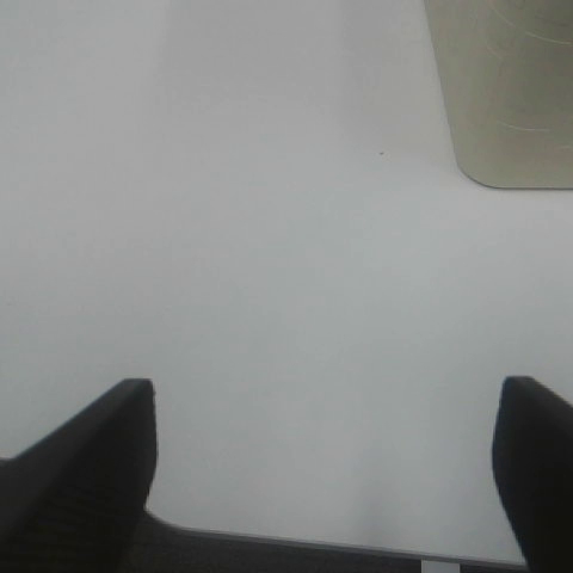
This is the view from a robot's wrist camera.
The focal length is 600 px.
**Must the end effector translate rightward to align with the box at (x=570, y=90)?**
Yes.

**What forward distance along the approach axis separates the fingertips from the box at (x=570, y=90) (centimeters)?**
25.8 cm.

